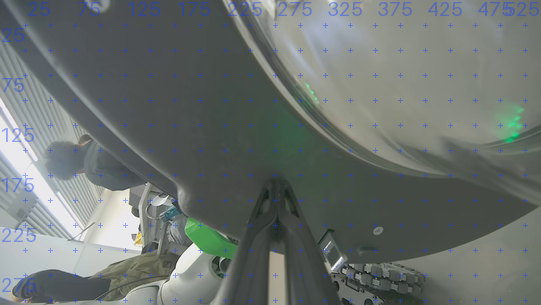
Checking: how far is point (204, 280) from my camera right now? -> Estimated at 30.3 centimeters.
